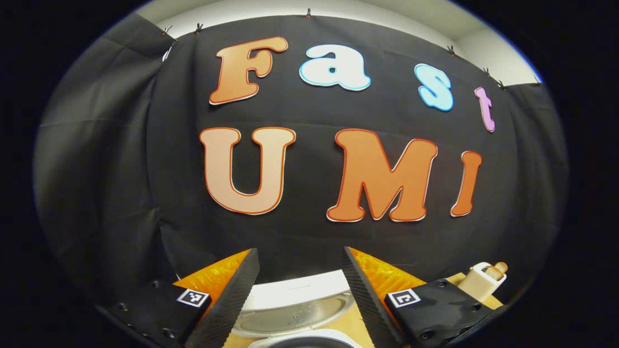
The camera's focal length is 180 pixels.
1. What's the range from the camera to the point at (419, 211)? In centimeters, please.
51.5cm
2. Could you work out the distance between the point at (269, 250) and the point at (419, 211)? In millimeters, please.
526mm
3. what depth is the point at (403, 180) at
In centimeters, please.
49.5cm
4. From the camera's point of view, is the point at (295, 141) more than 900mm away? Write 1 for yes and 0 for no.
0
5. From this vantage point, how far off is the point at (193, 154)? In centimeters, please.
58.3cm
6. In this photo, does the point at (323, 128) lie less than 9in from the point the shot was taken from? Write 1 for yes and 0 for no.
0
